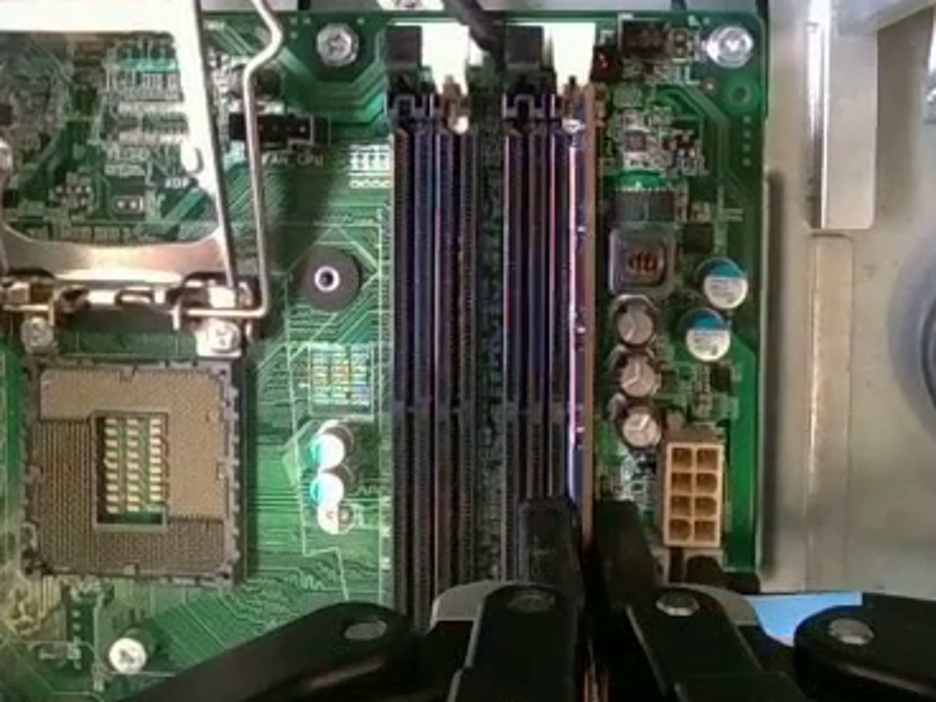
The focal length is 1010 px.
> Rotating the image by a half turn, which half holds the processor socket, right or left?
right
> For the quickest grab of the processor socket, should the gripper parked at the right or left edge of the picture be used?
left
